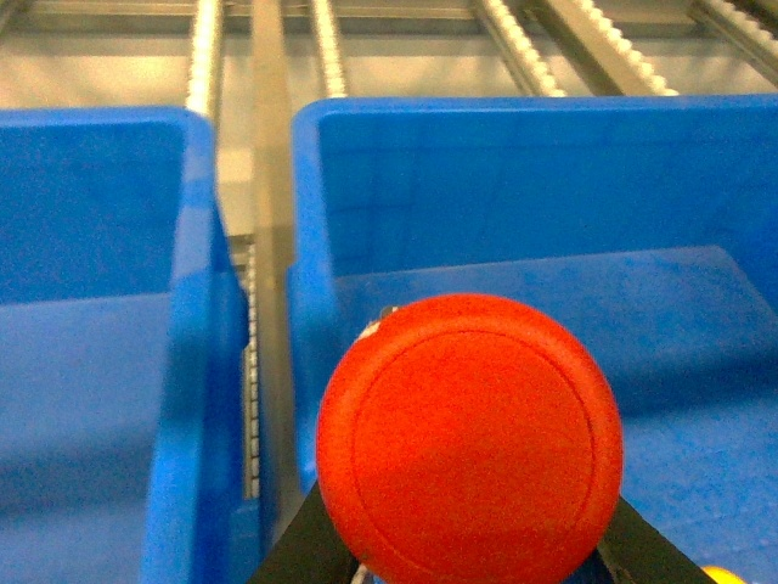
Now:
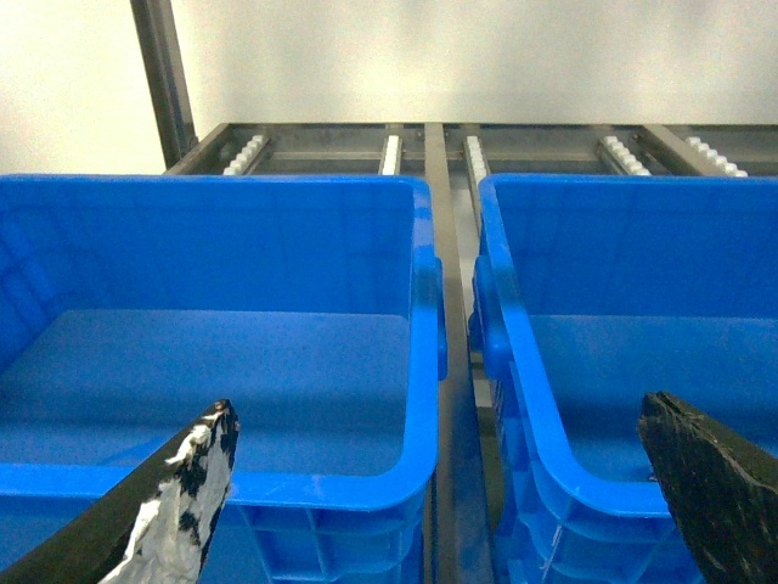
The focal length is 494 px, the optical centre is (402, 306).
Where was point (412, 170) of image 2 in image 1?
[239, 32]
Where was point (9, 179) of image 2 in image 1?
out of view
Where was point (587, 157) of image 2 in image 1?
[461, 14]
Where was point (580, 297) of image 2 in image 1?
[447, 248]
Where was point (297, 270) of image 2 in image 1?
[34, 251]
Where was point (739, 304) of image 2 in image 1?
[623, 240]
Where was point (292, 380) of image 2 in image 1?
[56, 417]
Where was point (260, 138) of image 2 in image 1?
out of view
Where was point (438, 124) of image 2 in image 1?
out of view
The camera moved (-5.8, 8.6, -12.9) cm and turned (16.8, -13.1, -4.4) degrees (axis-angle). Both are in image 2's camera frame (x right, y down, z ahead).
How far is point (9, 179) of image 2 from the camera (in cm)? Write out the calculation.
In image 1: out of view, so can't triangulate
Depth by eye ~ 45.2 cm
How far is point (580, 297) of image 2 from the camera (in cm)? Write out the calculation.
In image 1: (447, 248)
Lens distortion: small
Corrected for the turn = (447, 248) rotated by (-16.8, 13.1, 4.4) degrees = (566, 404)
Disparity in y = 404 - 297 = 107 px
Pixels from centre = 404 - 306 = 98 px
Depth = (focal length * move down - pixels from centre * move ahead) / disparity = (494 * 8.6 - 98 * (-12.9)) / 107 = (4248.4 - (-1264.2)) / 107 = 5512.6 / 107 = 51.5 cm
